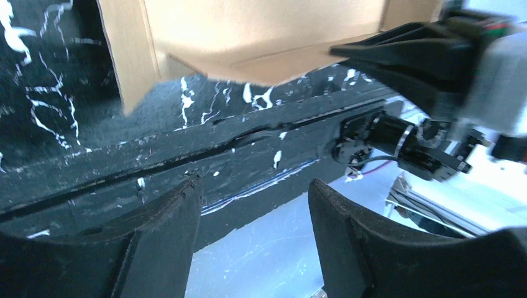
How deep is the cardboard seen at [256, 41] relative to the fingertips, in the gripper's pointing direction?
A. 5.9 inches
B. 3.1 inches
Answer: A
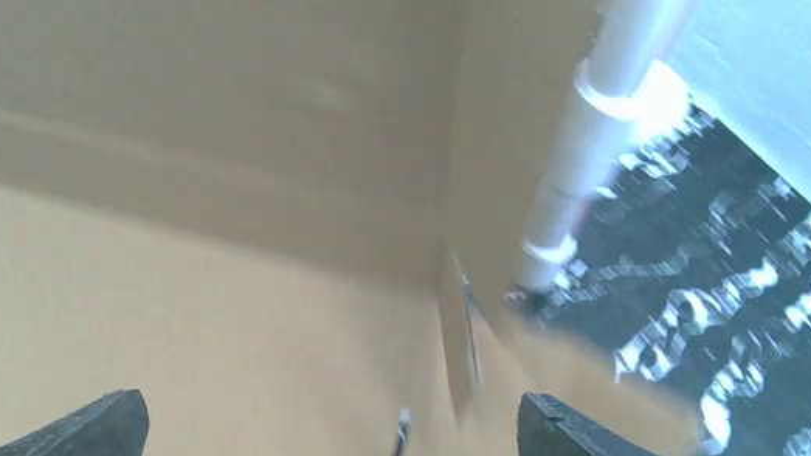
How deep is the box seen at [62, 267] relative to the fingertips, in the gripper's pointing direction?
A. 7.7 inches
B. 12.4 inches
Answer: A
